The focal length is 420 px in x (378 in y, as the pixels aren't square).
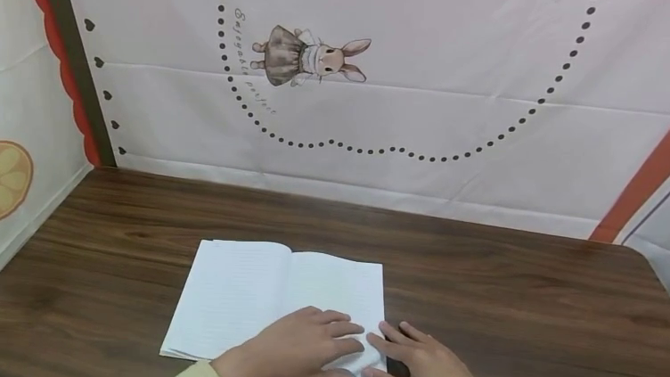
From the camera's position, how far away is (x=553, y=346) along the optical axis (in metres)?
0.61

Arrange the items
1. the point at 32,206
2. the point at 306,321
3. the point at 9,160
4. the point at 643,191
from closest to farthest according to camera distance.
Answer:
the point at 306,321 → the point at 9,160 → the point at 32,206 → the point at 643,191

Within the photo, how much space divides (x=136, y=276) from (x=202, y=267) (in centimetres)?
10.1

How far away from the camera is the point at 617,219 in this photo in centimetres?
76.3

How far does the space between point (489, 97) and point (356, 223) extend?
0.29 m

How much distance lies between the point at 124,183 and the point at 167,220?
149mm

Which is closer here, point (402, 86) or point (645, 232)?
point (402, 86)

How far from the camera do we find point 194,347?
50.8 centimetres

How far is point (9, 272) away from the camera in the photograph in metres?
0.56

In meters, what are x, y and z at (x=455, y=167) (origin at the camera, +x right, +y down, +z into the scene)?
(0.192, -0.037, 0.732)

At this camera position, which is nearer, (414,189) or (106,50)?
(106,50)

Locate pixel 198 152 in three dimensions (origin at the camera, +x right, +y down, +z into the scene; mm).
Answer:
(-249, -73, 743)

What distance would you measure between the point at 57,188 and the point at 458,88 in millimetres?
675

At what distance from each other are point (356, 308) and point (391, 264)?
0.347 feet

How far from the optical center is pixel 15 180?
1.849 ft

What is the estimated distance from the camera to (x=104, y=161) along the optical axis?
761 millimetres

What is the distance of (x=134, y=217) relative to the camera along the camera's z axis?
67.7 cm

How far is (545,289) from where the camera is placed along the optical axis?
67.9cm

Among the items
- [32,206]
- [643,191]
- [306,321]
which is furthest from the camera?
[643,191]

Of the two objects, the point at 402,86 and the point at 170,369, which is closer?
the point at 170,369

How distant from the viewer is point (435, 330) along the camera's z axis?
599 mm

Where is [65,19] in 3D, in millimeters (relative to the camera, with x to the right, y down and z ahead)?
(-401, -281, 580)

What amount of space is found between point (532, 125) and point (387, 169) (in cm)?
22.0
